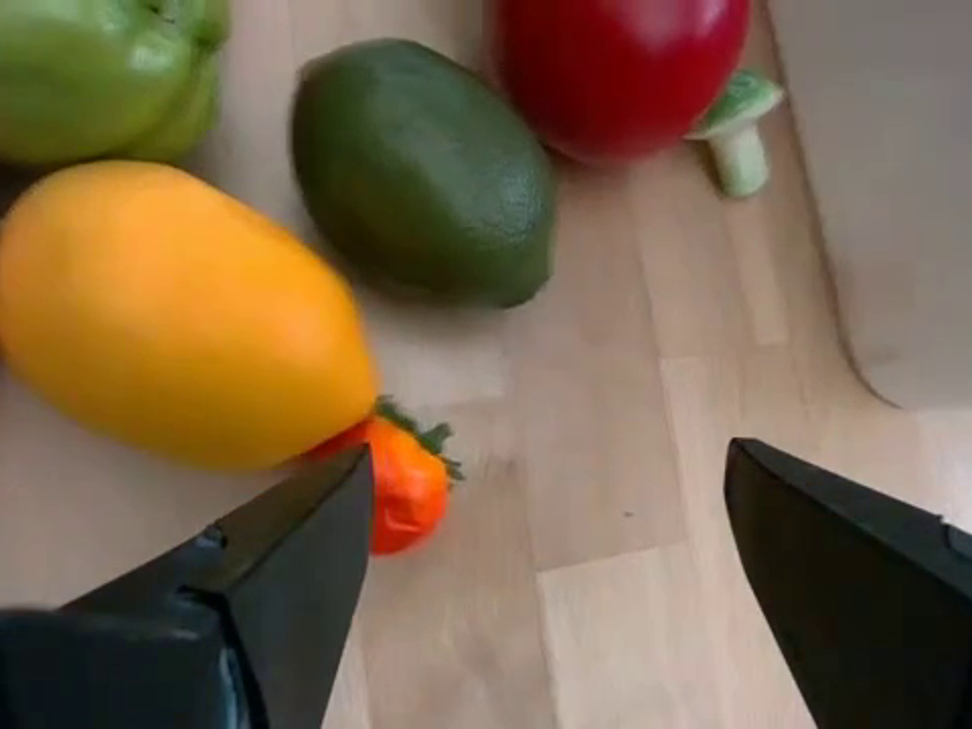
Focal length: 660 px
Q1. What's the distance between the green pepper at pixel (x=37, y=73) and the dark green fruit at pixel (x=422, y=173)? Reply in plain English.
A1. Roughly 2.8 in.

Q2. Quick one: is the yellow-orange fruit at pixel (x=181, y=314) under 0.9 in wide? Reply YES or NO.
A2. NO

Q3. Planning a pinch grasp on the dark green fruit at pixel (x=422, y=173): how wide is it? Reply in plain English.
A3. About 2.4 in across.

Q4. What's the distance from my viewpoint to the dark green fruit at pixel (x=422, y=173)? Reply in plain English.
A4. About 5.6 in.

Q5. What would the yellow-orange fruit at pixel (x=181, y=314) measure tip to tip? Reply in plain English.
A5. Looks like 3.0 in.

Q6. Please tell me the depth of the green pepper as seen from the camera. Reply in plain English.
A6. 4.5 in from the camera.

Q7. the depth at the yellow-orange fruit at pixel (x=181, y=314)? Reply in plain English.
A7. Around 4.6 in.

